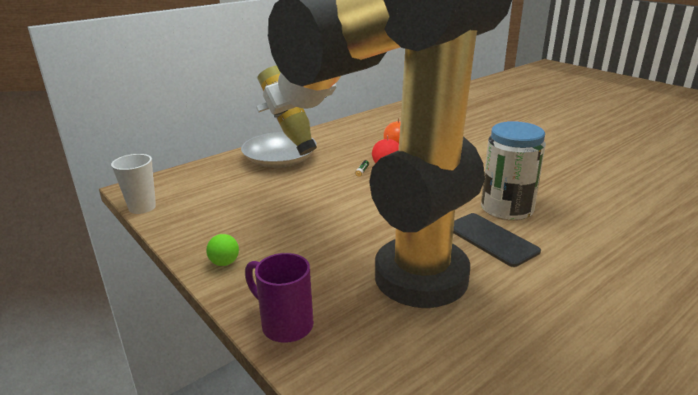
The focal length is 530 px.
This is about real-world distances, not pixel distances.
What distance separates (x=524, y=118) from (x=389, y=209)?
2.594 ft

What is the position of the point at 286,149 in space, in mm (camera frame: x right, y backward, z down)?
(-136, -1151, -105)

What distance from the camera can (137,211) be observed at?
92.1 cm

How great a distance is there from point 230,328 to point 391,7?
0.426 m

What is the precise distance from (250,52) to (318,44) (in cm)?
78.6

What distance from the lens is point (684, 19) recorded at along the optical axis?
1467 mm

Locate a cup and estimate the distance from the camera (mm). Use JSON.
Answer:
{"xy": [136, 182], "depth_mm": 889}

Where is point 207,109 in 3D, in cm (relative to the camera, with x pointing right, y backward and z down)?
(-34.5, -128.8, -21.4)

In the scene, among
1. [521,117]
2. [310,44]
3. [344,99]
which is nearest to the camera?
[310,44]

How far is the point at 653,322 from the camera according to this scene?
66.1 centimetres

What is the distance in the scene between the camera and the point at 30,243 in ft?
7.421

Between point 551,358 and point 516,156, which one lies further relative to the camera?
point 516,156

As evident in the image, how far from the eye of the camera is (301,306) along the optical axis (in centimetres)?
62.5

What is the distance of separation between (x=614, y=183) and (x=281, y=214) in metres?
0.625

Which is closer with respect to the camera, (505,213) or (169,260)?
(169,260)

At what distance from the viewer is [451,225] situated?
0.679 meters

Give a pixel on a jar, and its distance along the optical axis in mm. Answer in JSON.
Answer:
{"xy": [513, 169], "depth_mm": 833}

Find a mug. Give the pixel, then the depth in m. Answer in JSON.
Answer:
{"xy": [282, 299], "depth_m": 0.609}

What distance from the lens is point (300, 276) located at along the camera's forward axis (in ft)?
2.173

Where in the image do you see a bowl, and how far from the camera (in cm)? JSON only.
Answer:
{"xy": [272, 151], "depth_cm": 114.6}

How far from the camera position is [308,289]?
62.7 cm
